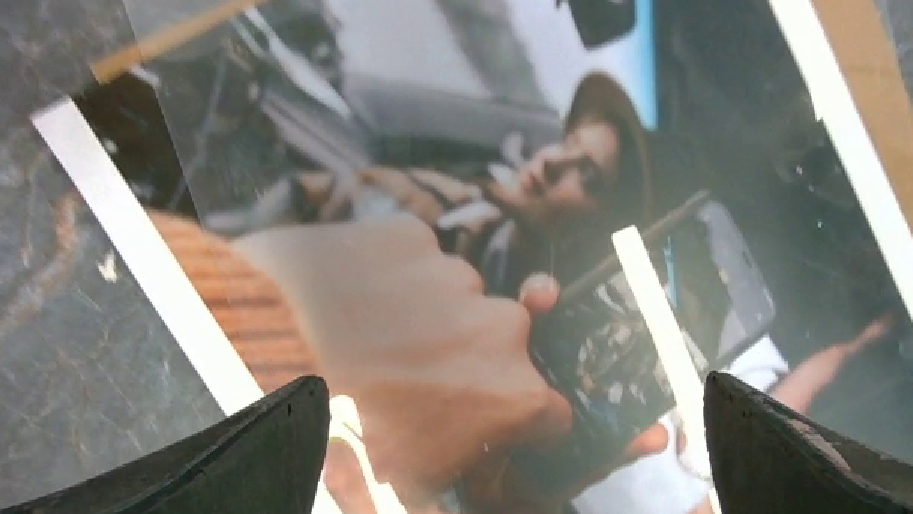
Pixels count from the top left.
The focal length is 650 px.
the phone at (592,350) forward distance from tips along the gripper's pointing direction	0.081m
